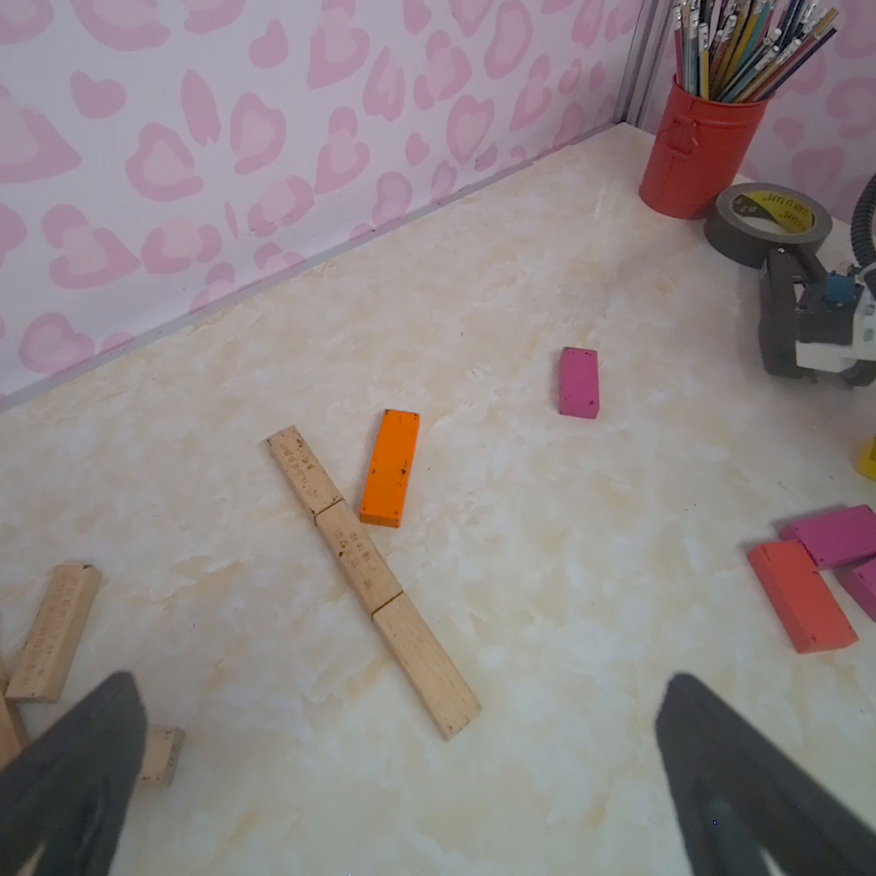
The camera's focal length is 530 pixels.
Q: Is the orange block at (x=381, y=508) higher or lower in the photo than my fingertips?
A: higher
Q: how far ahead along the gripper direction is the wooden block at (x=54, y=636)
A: 16.6 centimeters
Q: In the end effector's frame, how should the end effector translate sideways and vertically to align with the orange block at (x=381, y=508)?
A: left: 1.3 centimeters, then down: 14.4 centimeters
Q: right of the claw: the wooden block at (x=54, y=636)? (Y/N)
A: N
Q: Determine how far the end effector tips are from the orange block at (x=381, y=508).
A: 27.7 centimeters
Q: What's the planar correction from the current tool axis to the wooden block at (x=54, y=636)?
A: left: 21.1 centimeters, then down: 18.0 centimeters
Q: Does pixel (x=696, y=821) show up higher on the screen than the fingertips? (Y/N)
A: N
